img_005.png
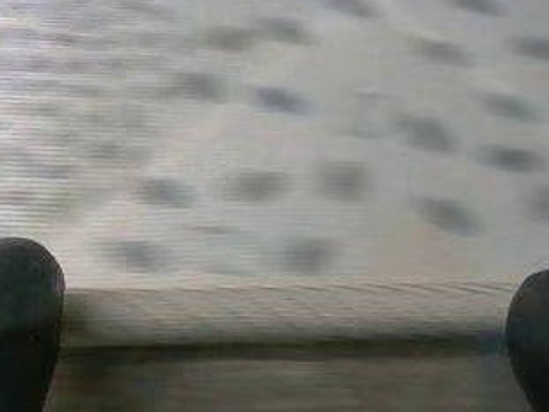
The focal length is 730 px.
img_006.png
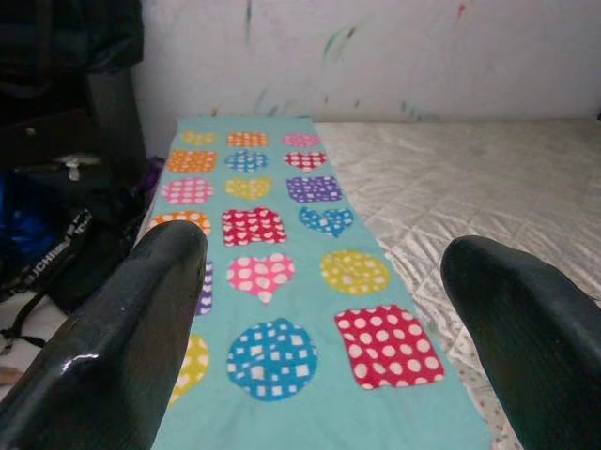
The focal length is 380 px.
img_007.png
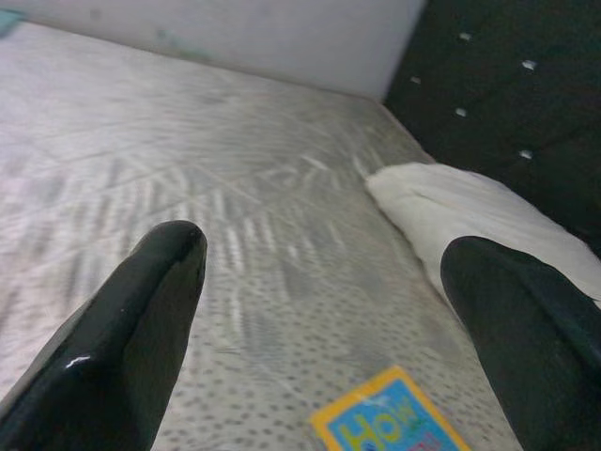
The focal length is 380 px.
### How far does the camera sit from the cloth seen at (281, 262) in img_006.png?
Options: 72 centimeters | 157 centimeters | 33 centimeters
72 centimeters

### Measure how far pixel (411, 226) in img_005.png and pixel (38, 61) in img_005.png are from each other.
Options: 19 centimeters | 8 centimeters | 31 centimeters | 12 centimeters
8 centimeters

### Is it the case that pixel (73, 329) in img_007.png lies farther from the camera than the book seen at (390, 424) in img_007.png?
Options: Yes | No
No

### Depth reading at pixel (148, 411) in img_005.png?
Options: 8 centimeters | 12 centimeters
12 centimeters

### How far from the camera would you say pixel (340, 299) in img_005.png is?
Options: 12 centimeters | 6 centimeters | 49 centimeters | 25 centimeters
12 centimeters

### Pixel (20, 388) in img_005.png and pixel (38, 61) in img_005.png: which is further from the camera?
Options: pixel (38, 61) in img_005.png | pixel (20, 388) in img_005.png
pixel (38, 61) in img_005.png

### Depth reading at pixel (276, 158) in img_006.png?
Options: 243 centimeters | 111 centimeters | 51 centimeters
111 centimeters

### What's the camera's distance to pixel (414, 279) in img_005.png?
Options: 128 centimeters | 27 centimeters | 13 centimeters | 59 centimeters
13 centimeters

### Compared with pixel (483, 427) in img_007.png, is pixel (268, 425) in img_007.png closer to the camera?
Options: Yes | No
Yes

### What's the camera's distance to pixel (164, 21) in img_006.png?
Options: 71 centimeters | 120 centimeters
120 centimeters

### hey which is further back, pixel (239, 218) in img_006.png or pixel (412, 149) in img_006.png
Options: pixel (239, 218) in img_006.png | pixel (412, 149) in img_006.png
pixel (412, 149) in img_006.png

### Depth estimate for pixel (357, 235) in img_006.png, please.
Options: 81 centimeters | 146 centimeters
81 centimeters

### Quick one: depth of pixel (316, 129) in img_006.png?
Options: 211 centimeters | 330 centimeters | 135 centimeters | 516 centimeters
135 centimeters

